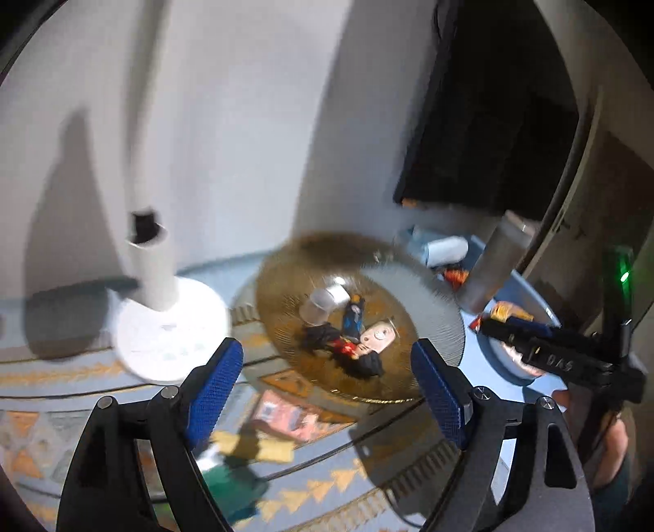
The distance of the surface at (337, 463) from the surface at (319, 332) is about 15.9 cm.
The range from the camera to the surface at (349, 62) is 24.1 cm.
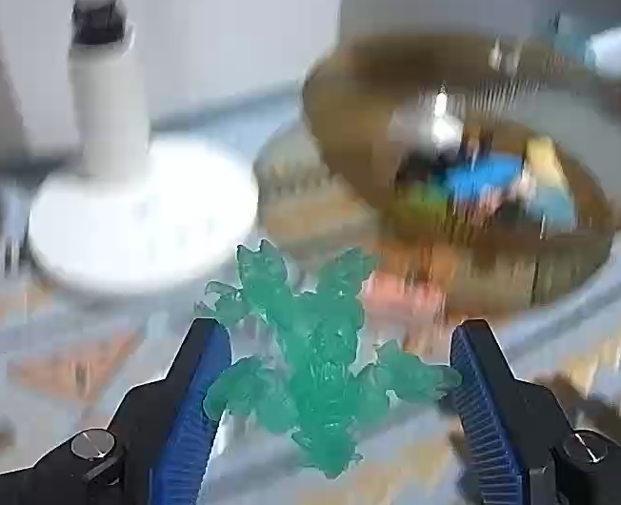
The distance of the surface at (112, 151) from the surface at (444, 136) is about 24.0 cm.
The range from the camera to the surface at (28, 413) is 27.1 cm.
